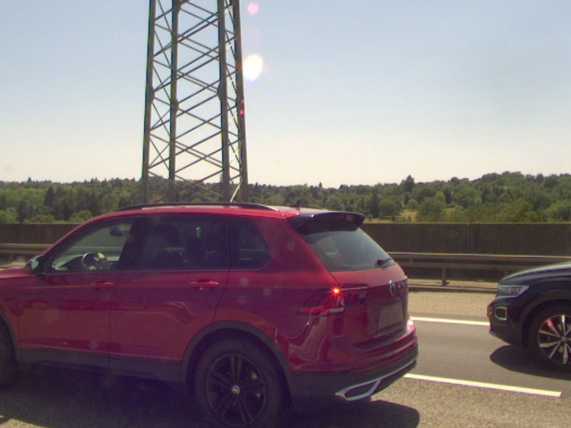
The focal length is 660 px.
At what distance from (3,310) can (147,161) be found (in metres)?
41.7

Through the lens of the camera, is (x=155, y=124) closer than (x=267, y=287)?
No

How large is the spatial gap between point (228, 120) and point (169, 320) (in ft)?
137

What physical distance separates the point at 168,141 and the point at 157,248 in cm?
4203

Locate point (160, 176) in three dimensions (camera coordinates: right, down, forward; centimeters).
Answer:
(-900, -257, 4621)

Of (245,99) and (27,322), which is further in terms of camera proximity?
(245,99)

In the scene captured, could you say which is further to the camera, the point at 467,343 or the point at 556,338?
the point at 467,343

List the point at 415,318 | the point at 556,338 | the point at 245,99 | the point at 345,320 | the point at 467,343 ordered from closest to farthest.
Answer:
the point at 345,320, the point at 415,318, the point at 556,338, the point at 467,343, the point at 245,99

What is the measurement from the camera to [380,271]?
4.72 meters

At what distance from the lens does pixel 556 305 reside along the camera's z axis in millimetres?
7186

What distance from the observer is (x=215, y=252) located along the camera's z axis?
192 inches

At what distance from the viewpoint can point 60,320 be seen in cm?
524

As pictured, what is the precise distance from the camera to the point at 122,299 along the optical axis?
4.89 m

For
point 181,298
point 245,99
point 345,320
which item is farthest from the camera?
point 245,99

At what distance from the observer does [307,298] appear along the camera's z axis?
4343 millimetres

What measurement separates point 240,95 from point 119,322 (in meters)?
47.1

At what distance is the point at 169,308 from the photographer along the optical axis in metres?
4.72

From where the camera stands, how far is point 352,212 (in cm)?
511

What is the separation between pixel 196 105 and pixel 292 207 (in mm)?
41629

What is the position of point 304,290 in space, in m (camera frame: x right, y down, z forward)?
(0.12, 0.49, 4.40)

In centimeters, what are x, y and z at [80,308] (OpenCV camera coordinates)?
(-165, 73, 513)

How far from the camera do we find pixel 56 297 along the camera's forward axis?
524cm

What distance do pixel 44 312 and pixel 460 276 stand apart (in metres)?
12.4
